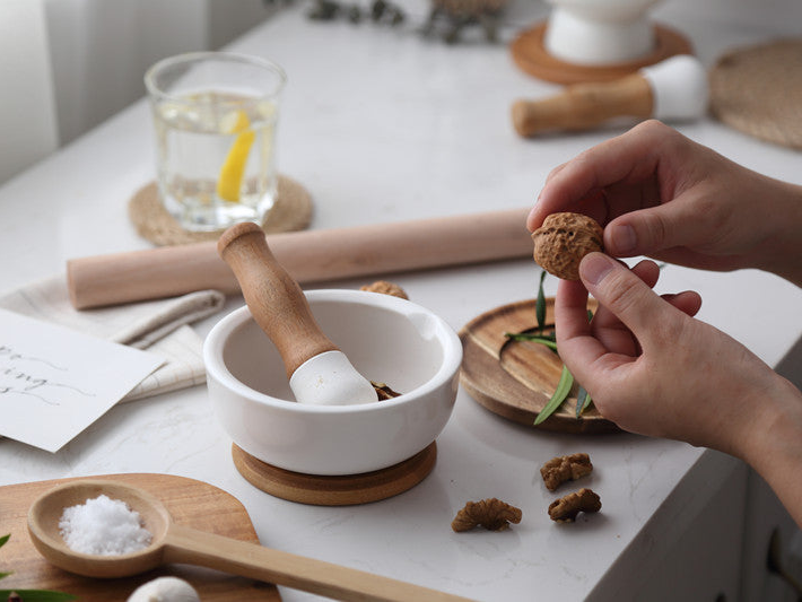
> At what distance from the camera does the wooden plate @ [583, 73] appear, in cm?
123.9 cm
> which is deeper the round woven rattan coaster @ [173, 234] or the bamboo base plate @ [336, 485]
the round woven rattan coaster
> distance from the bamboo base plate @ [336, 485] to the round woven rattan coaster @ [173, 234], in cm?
28.0 cm
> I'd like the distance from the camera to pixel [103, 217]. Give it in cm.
102.3 cm
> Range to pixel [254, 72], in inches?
40.8 in
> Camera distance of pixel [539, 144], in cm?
114.4 cm
